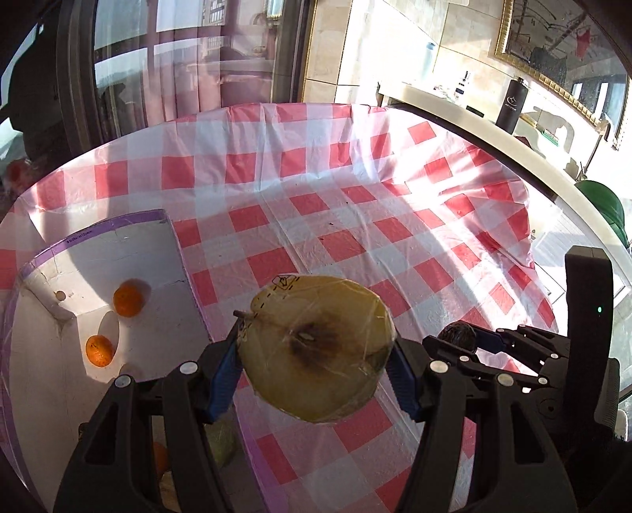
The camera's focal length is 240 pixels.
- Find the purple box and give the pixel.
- (186, 287)
